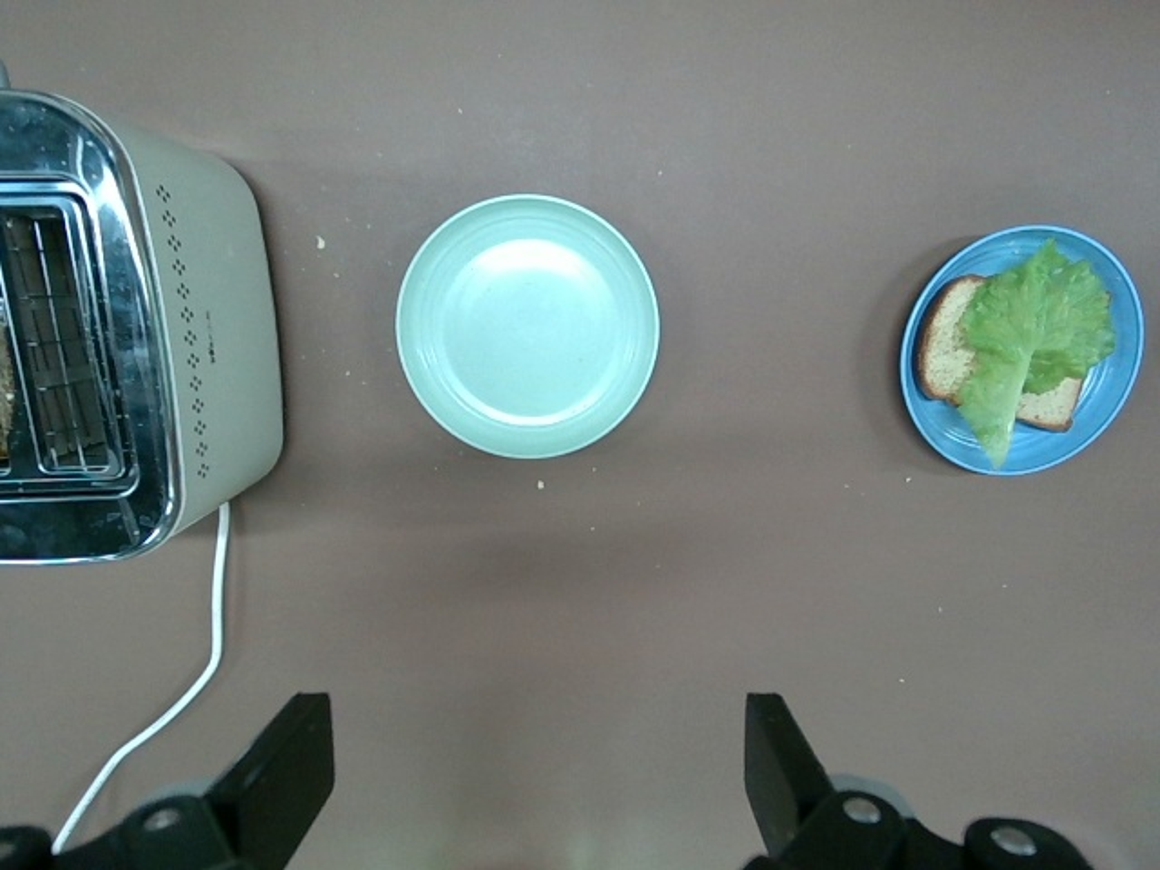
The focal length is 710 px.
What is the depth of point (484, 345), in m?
0.548
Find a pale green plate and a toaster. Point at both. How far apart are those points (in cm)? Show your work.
Pale green plate: at (528, 327), depth ≈ 54.7 cm
Toaster: at (200, 347), depth ≈ 41.0 cm
Difference across the image ≈ 18.5 cm
Depth difference = 54.7 - 41.0 = 13.7 cm
Straight-line distance = √(difference across the image² + depth difference²) = √(18.5² + 13.7²) = 23.0 cm
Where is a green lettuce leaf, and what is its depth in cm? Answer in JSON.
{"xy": [1034, 327], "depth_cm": 52.7}
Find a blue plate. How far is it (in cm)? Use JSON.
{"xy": [916, 390], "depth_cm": 57.1}
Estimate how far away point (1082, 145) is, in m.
0.545
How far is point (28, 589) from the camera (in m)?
0.580
